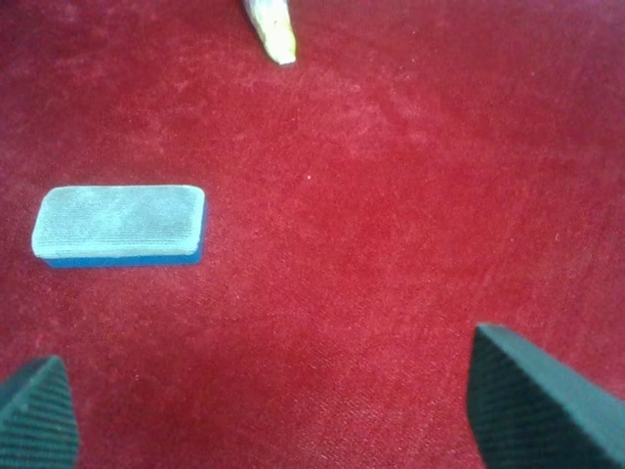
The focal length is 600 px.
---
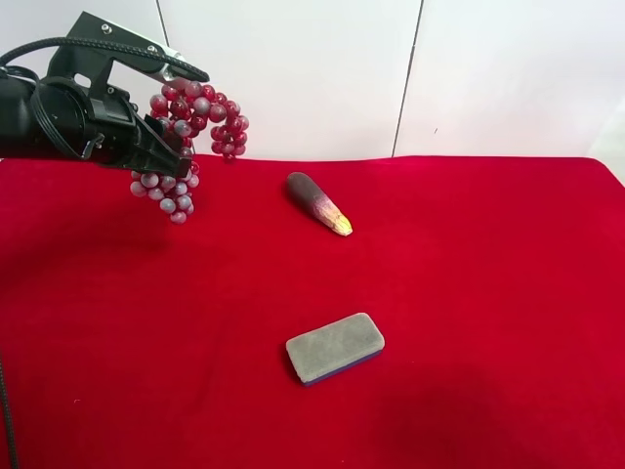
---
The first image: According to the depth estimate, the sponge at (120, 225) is thirty-nine centimetres from the camera.
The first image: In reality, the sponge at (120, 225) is five centimetres wide.
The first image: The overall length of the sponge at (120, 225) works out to eleven centimetres.
